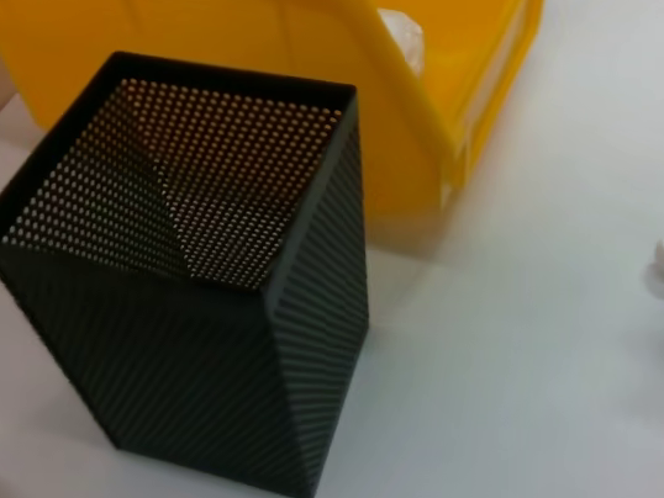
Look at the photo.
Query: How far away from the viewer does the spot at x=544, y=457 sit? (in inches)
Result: ~9.3 inches
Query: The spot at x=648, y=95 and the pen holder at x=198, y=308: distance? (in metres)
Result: ~0.266 metres
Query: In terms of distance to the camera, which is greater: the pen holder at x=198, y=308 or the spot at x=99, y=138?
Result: the spot at x=99, y=138
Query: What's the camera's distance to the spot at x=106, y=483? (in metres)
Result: ~0.241 metres
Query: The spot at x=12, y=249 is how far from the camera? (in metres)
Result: ~0.164 metres
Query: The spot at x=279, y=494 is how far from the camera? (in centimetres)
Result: ~23.5 centimetres
